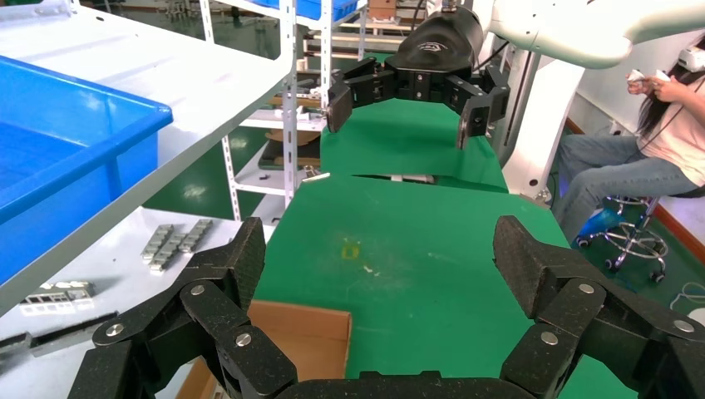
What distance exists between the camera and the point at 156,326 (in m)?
0.10

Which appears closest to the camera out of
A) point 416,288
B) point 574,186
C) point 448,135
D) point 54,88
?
point 54,88

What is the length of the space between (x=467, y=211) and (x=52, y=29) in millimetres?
860

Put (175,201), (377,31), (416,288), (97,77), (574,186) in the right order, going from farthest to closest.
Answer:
(377,31)
(175,201)
(574,186)
(416,288)
(97,77)

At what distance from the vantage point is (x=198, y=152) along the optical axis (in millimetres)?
441

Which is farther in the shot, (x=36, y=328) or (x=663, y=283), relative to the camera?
(x=663, y=283)

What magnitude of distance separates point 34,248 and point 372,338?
42.4cm

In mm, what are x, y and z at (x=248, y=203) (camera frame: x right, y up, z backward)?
(-647, 5, -2223)

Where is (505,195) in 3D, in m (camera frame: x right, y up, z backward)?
(0.384, 0.021, -0.909)

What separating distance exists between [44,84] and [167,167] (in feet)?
0.49

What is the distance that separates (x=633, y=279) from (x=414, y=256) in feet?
6.52

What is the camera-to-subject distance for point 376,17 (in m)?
3.62

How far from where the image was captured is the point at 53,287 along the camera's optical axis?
709 mm

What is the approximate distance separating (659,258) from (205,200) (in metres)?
2.66

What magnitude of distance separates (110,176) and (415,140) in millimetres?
1231

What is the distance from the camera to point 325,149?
148.3 centimetres

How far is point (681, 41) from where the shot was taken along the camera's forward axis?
8.242 feet

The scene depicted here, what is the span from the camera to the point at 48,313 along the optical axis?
0.69 meters

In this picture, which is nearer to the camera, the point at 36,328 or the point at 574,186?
the point at 36,328

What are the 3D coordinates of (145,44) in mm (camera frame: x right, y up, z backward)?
(-368, 283, -635)

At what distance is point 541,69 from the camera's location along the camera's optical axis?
1.71 meters

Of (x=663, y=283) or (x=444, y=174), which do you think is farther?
(x=663, y=283)

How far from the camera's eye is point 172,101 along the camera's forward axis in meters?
0.51
